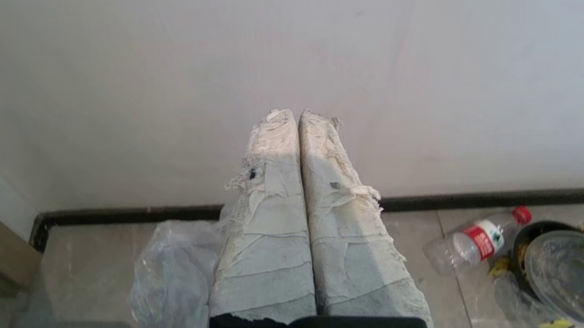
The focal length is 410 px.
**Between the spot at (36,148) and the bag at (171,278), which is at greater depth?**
spot at (36,148)

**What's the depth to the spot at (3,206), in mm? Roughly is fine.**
695

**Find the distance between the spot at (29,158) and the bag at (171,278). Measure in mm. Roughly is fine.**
351

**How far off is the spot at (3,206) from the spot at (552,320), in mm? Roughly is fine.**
970

